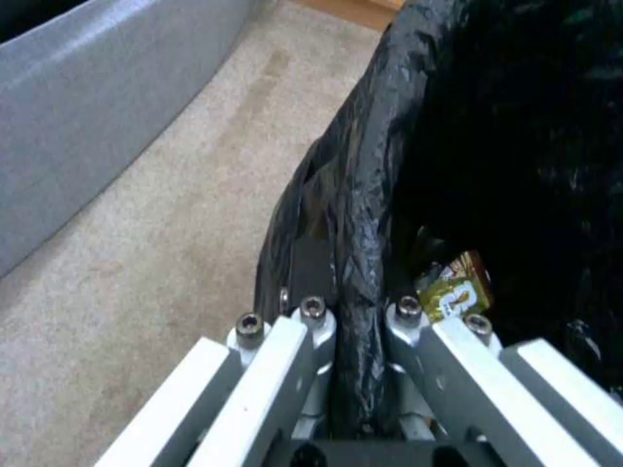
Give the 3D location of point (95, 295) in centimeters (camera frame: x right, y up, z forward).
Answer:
(-28.7, -6.2, 41.7)

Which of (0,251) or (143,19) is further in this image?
(143,19)

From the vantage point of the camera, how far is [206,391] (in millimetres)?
72

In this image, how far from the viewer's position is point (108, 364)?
379mm

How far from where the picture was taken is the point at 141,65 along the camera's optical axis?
47.4 cm

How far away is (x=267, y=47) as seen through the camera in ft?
2.452

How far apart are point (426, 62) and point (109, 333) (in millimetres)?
432

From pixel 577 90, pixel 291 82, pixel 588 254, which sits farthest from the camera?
pixel 291 82

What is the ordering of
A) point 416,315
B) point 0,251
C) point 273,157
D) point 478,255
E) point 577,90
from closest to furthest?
point 416,315 < point 577,90 < point 478,255 < point 0,251 < point 273,157

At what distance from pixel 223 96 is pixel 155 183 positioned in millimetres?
210

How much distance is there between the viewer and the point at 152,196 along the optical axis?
19.84 inches

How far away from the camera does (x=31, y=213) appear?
407 mm

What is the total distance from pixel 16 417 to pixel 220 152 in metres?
0.380

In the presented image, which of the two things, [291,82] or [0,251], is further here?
[291,82]

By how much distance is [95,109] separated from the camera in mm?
432

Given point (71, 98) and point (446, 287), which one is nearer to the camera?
point (446, 287)

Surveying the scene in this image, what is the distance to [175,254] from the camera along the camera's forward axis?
46.0cm

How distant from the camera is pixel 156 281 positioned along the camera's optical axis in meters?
0.437

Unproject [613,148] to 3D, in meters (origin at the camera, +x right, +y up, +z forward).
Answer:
(0.170, 0.036, 0.176)

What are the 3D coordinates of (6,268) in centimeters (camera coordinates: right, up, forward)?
(-39.6, -3.4, 40.6)

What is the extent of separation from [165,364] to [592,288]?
0.415 meters

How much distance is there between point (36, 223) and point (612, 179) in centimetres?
59.0

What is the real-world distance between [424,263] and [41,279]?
0.480 meters
